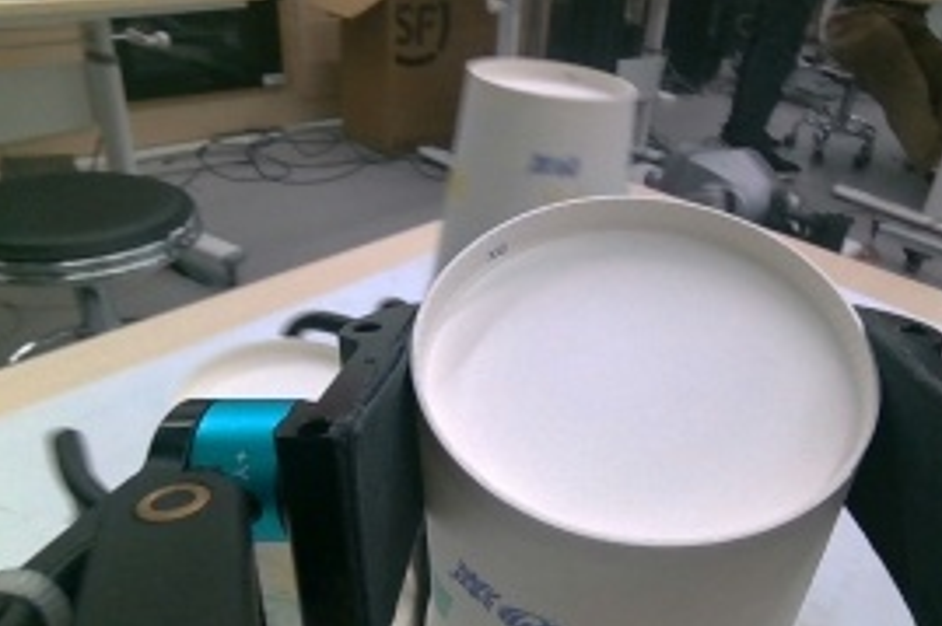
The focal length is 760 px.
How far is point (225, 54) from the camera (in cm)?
250.4
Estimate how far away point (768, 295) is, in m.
0.105
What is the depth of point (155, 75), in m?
2.362
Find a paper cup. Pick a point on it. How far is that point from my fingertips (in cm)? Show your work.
Where the fingertips would meet: pixel (633, 395), depth ≈ 11.2 cm
Paper cup: pixel (544, 120), depth ≈ 22.1 cm
Ahead = object depth - fingertip depth = 22.1 - 11.2 = 10.9 cm
Right of the fingertips ≈ -1.5 cm
Down from the fingertips ≈ -7.4 cm
Straight-line distance = √(ahead² + right² + down²) = √(10.9² + (-1.5)² + (-7.4)²) = 13.3 cm
